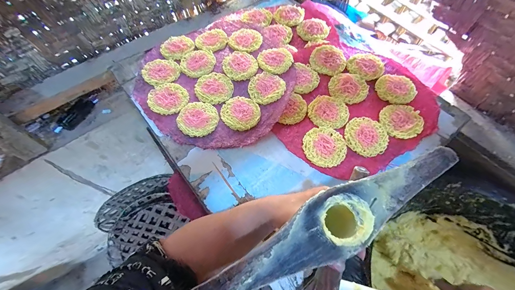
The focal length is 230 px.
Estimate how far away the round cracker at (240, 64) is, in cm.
52.6
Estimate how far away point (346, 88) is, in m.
0.499
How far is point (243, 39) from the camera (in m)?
0.558
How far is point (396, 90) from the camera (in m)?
0.500
